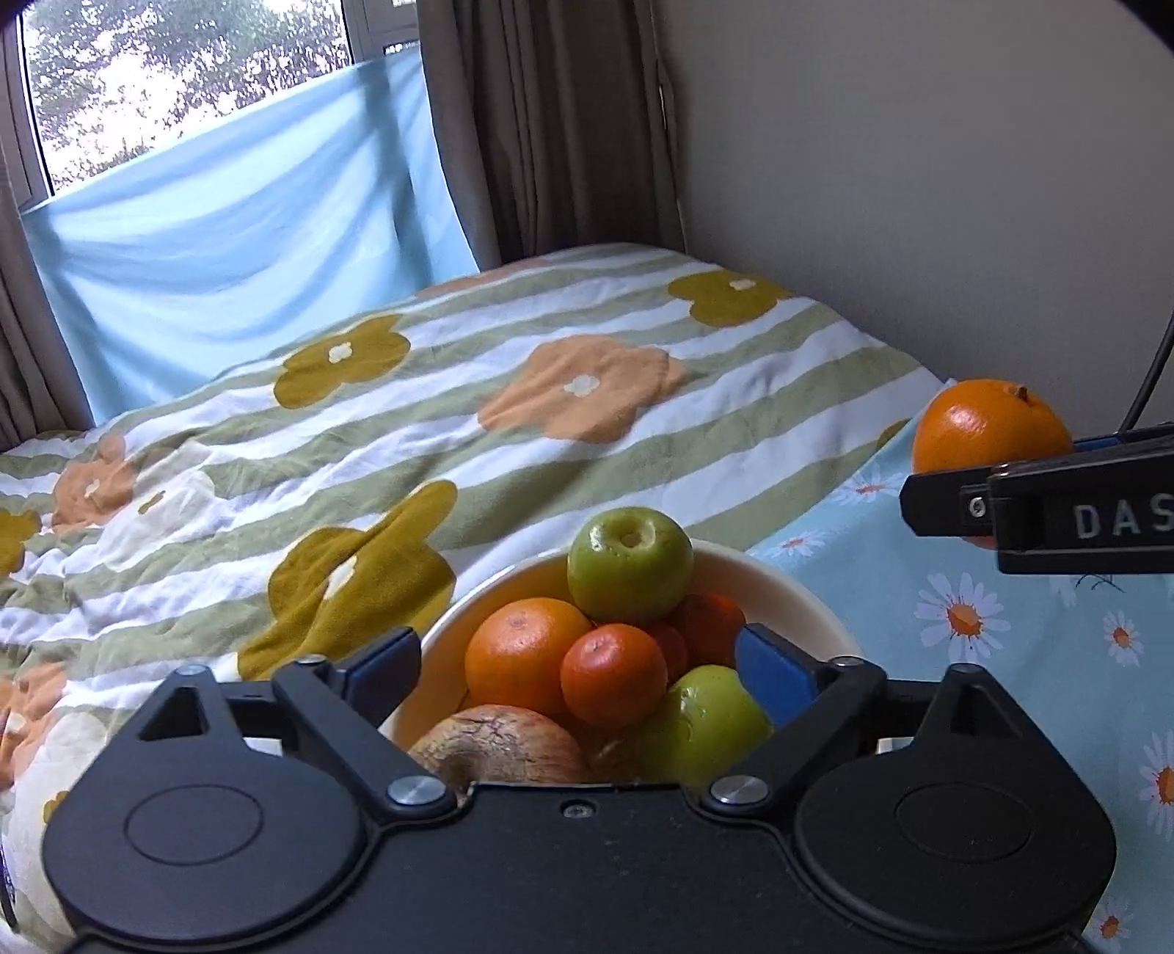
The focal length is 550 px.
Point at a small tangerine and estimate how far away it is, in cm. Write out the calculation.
Location: (613, 674)
Endpoints: (562, 695), (665, 659)
Apparent size = sqrt((665 - 562)**2 + (695 - 659)**2) = 109 px
Real size ~ 3.8 cm
Distance from the camera = focal length * real size / apparent size = 550 * 3.8 / 109 = 19.2 cm
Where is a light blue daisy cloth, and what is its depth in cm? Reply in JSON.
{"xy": [1028, 632], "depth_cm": 21.9}
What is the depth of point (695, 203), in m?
1.201
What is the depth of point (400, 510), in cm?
60.3
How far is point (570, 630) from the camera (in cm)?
21.3
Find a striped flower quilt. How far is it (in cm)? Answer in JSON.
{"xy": [441, 412], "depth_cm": 75.7}
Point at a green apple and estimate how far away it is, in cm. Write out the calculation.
Location: (629, 566)
Endpoints: (566, 560), (694, 571)
Apparent size = sqrt((694 - 566)**2 + (571 - 560)**2) = 128 px
Real size ~ 5.2 cm
Distance from the camera = focal length * real size / apparent size = 550 * 5.2 / 128 = 22.3 cm
